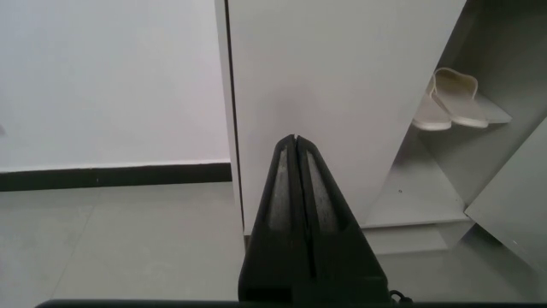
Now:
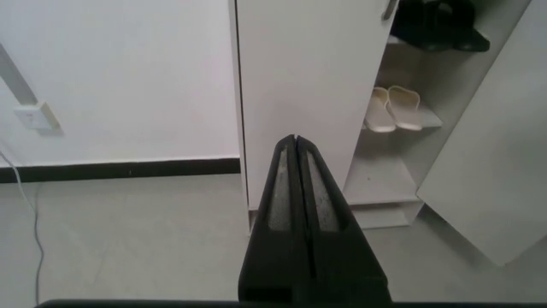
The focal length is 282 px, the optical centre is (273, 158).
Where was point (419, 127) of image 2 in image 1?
[484, 124]
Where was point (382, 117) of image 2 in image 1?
[430, 110]
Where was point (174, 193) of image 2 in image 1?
[152, 207]
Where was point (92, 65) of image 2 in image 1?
[31, 38]
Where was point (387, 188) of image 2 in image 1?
[425, 204]
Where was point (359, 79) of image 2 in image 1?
[418, 43]
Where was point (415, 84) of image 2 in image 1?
[464, 68]
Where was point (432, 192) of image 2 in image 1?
[490, 211]
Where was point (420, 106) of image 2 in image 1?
[477, 96]
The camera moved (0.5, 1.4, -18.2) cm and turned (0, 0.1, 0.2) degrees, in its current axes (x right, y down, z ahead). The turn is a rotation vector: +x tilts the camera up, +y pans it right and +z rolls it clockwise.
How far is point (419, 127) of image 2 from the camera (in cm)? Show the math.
In image 1: (484, 124)
Lens distortion: small
Without the rotation = (484, 124) rotated by (0, -0.1, -0.2) degrees = (483, 123)
Disparity in x = 483 - 419 = 64 px
Pixels from centre = 483 - 273 = 210 px
Depth = (focal length × move right - pixels from centre × move ahead) / disparity = (282 × 0.5 - 210 × (-18.2)) / 64 = (141 - (-3822)) / 64 = 3963 / 64 = 61.9 cm
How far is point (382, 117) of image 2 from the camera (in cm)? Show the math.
In image 1: (430, 110)
Lens distortion: small
Without the rotation = (430, 110) rotated by (0, -0.1, -0.2) degrees = (429, 110)
Disparity in x = 429 - 382 = 47 px
Pixels from centre = 429 - 273 = 156 px
Depth = (focal length × move right - pixels from centre × move ahead) / disparity = (282 × 0.5 - 156 × (-18.2)) / 47 = (141 - (-2839.2)) / 47 = 2980.2 / 47 = 63.4 cm
